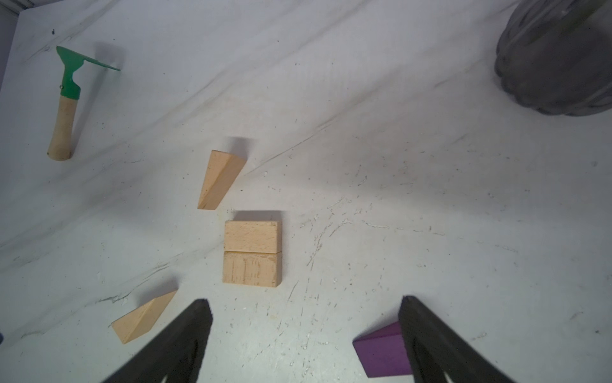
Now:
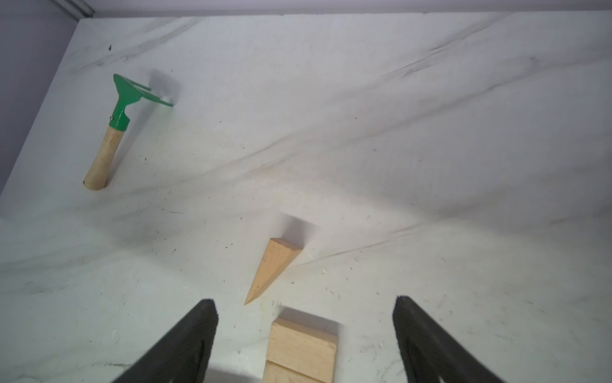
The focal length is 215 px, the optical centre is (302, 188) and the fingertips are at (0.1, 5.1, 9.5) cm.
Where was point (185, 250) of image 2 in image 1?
[150, 190]
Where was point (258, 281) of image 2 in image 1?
[206, 186]
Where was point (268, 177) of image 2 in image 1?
[211, 110]
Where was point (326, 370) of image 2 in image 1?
[271, 243]
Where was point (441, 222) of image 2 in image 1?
[354, 108]
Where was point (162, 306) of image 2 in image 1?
[136, 241]
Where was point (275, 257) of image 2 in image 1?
[217, 163]
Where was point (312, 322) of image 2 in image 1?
[260, 216]
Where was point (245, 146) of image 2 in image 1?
[188, 90]
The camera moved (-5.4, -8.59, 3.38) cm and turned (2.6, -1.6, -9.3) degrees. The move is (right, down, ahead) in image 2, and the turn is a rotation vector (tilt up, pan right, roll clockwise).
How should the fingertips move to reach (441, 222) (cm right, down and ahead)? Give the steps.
Same point in image 1: (354, 108)
Lens distortion: small, but non-square pixels can throw off triangulation
Depth ≈ 19.3 cm
Right of the camera ≈ 12.6 cm
Down from the camera ≈ 2.9 cm
Offset = (right, down, depth) - fingertips = (12.6, 2.9, 19.3) - (0.1, 5.1, 9.5) = (12.5, -2.2, 9.8) cm
Would the fingertips close on that exact spot? no
